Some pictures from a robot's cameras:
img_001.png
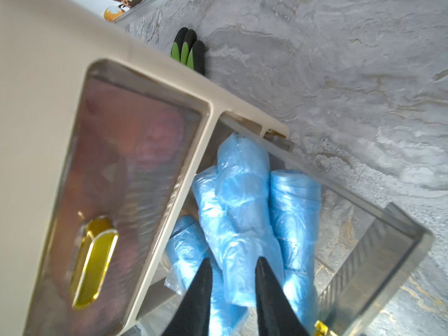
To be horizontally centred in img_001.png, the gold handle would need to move right.
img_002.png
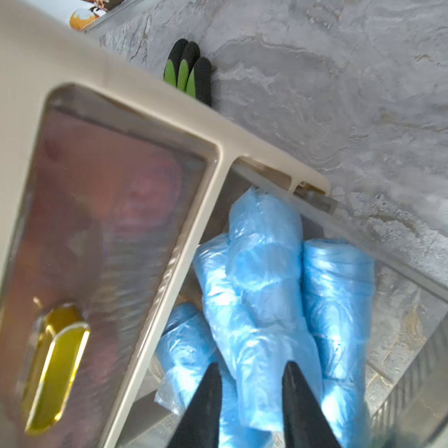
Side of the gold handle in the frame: left.
